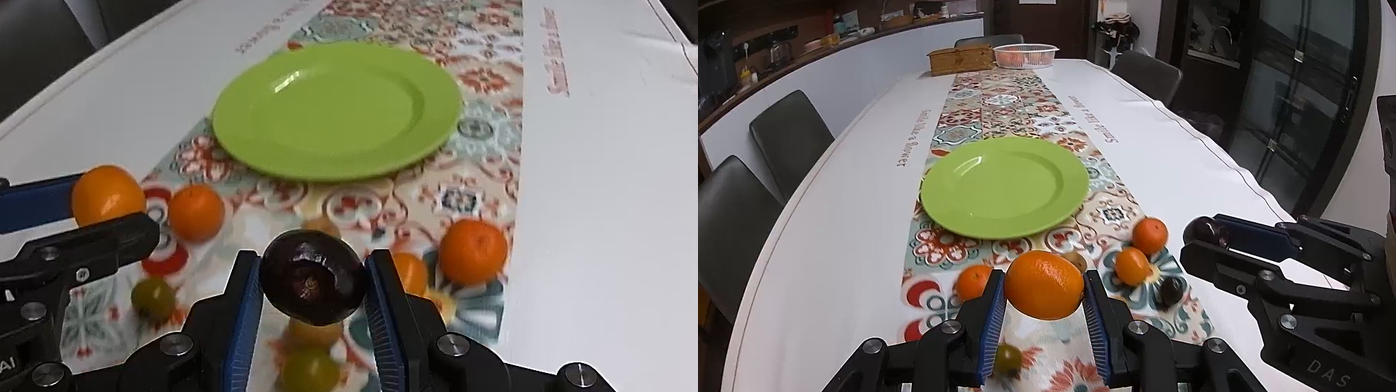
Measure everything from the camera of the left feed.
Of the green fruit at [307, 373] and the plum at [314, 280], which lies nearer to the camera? Comparing how far the green fruit at [307, 373] and the plum at [314, 280] are from the camera, the nearer is the plum.
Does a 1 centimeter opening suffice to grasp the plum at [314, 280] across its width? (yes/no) no
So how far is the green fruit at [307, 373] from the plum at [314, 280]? Measured point to point, the green fruit at [307, 373] and the plum at [314, 280] are 10.7 centimeters apart.
